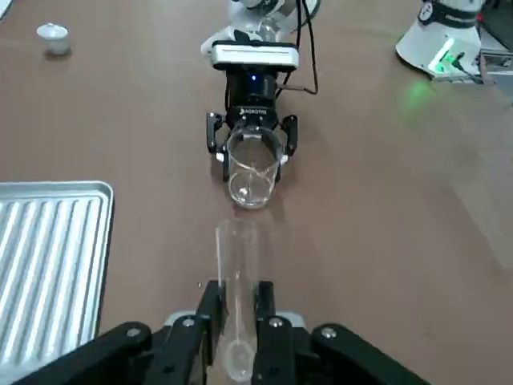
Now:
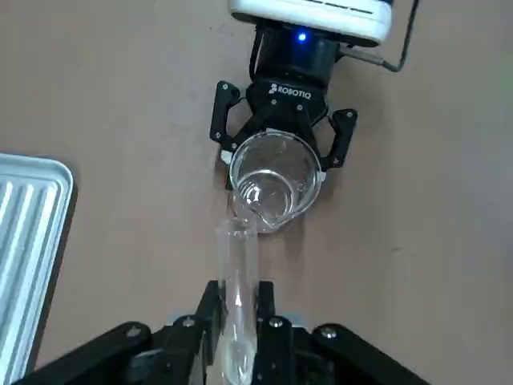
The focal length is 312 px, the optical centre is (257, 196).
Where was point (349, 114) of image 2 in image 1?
[292, 117]
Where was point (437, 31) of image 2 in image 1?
[336, 82]
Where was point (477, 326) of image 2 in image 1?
[424, 246]
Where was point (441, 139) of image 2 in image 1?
[359, 139]
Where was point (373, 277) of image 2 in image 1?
[342, 227]
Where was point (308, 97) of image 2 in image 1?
[264, 113]
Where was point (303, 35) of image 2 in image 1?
[254, 77]
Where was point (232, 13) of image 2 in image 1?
[214, 65]
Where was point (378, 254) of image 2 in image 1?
[340, 212]
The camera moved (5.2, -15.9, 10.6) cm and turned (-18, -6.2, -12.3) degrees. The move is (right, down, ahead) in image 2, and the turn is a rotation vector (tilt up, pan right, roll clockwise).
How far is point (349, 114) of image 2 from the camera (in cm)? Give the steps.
In image 1: (292, 117)
Lens distortion: small
With the camera's turn undone = (292, 117) rotated by (18, 6.2, 12.3) degrees = (365, 12)
Disparity in y = 12 - 114 = -102 px
Pixels from centre = 12 - 196 = -184 px
Depth = (focal length * move down - pixels from centre * move ahead) / disparity = (312 * (-15.9) - (-184) * 10.6) / (-102) = (-4960.8 - (-1950.4)) / (-102) = -3010.4 / (-102) = 29.5 cm
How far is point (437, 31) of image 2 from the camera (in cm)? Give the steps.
In image 1: (336, 82)
Lens distortion: small
With the camera's turn undone = (336, 82) rotated by (18, 6.2, 12.3) degrees = (432, -26)
Disparity in y = -26 - 31 = -57 px
Pixels from centre = -26 - 196 = -222 px
Depth = (focal length * move down - pixels from centre * move ahead) / disparity = (312 * (-15.9) - (-222) * 10.6) / (-57) = (-4960.8 - (-2353.2)) / (-57) = -2607.6 / (-57) = 45.7 cm
